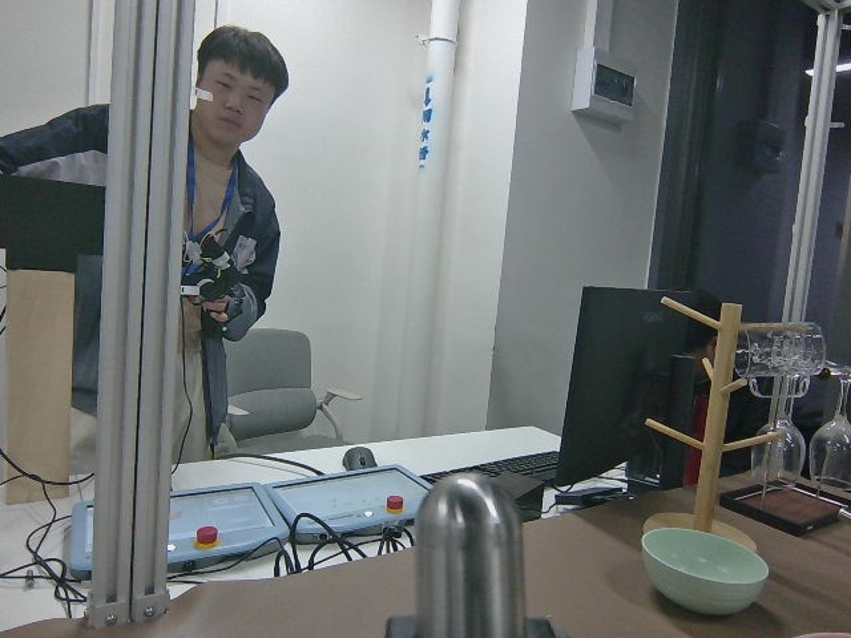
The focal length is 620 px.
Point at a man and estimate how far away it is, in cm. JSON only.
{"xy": [232, 222], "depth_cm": 150.3}
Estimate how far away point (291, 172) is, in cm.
262.8
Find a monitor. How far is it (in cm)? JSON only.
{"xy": [630, 378], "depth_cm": 109.5}
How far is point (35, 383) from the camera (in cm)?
102.9
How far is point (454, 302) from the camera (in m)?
2.657
